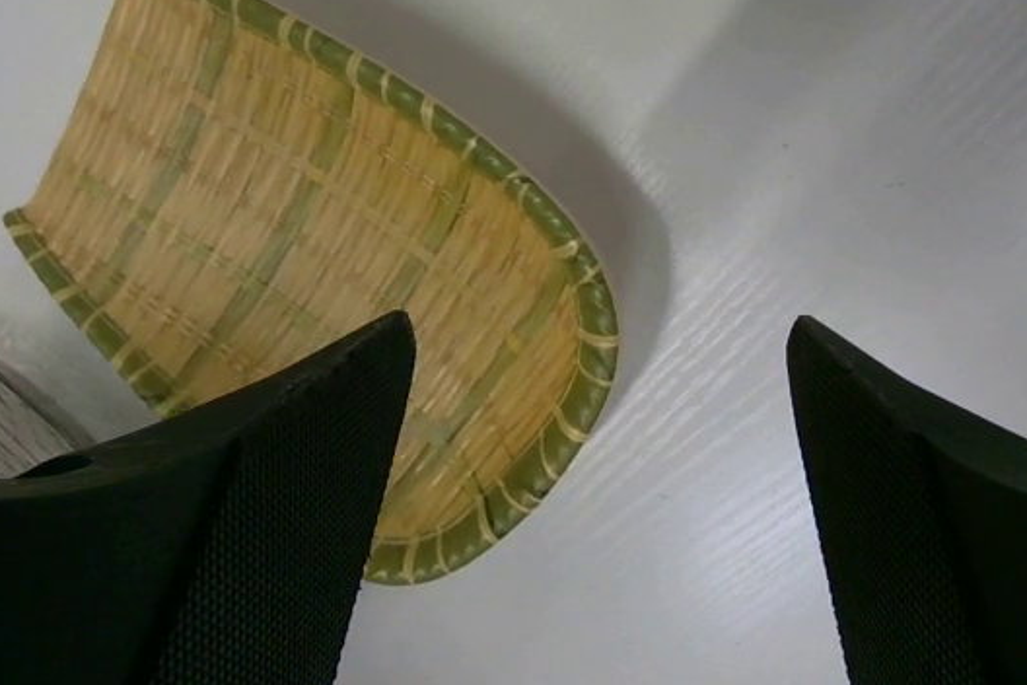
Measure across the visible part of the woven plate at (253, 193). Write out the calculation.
Actual size ≈ 20.7 cm
Edges: (84, 88), (565, 467)
Size in the image = sqrt((565 - 84)^2 + (467 - 88)^2) = 612 px
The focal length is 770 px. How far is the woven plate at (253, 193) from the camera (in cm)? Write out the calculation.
Depth = focal length * actual size / size in the image = 770 * 20.7 / 612 = 26.0 cm
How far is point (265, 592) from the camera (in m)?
0.089
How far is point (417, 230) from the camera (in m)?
0.258
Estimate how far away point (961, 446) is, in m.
0.083
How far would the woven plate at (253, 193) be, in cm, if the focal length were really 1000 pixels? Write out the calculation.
Depth = focal length * actual size / size in the image = 1000 * 20.7 / 612 = 33.8 cm
